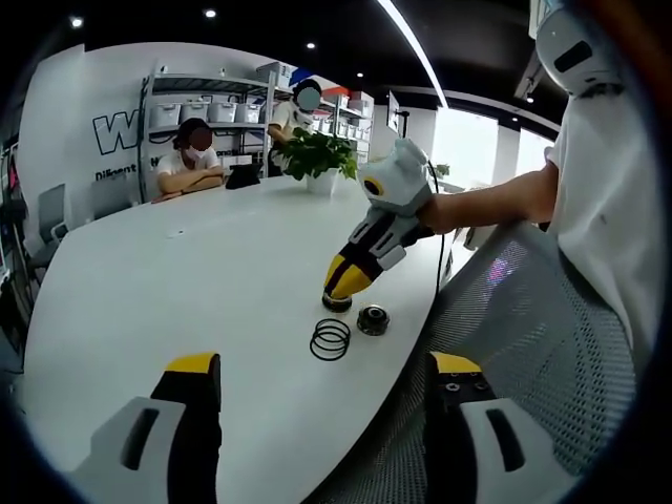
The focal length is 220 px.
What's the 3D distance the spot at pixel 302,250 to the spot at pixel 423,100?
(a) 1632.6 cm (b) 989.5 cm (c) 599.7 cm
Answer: (c)
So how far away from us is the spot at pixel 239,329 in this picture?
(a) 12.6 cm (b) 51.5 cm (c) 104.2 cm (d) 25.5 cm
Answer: (d)
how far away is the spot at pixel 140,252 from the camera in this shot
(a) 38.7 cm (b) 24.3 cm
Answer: (a)
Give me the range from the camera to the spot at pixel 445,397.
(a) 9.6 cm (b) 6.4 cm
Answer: (b)
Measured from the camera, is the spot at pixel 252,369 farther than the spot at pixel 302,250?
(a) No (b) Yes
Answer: (a)
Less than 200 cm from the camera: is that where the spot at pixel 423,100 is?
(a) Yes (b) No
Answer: (b)
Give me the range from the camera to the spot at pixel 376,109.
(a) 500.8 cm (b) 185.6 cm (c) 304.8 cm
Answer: (a)
